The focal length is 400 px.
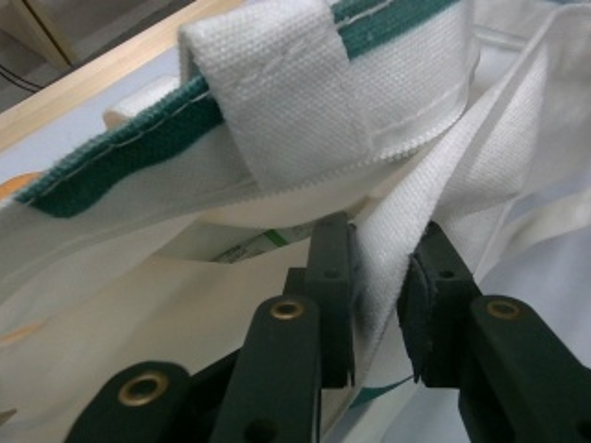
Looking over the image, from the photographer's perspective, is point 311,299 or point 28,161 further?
point 28,161

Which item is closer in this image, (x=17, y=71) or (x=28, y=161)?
(x=28, y=161)

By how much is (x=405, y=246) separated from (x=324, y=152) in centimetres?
2.9

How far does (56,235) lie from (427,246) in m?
0.082

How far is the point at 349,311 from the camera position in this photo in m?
0.077

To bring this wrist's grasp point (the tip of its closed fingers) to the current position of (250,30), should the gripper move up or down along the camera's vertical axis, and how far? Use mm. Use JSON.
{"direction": "up", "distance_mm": 43}

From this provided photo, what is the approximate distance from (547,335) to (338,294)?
3.6 cm

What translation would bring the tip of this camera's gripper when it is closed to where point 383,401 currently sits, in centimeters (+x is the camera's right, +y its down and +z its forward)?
(3.1, 9.9, 12.0)

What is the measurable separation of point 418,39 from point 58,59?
1716 mm

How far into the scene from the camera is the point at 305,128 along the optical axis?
3.48 inches

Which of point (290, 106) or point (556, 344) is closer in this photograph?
point (556, 344)

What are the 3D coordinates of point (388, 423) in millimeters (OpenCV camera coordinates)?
(54, 117, 226)

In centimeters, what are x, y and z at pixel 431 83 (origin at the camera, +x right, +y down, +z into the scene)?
(3.2, -3.3, 9.2)

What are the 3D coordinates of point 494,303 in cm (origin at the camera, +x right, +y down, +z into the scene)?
(3.6, 1.5, 7.0)

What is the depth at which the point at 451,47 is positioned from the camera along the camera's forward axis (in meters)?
0.090

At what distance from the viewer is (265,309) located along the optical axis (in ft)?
0.236

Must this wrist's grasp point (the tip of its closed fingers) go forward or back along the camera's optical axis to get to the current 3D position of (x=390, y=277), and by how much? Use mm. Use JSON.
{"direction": "back", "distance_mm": 21}

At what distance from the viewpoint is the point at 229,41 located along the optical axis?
7.4 cm

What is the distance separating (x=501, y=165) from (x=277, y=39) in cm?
7.8

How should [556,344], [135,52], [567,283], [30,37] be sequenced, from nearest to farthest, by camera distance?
1. [556,344]
2. [567,283]
3. [135,52]
4. [30,37]

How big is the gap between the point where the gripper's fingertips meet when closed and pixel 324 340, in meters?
0.040

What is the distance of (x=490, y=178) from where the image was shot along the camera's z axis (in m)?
0.116

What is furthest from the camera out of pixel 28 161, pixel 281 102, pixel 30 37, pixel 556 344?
pixel 30 37

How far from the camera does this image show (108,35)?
61.21 inches

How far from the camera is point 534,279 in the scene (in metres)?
0.258

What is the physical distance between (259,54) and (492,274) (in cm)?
24.4

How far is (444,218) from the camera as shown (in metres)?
0.126
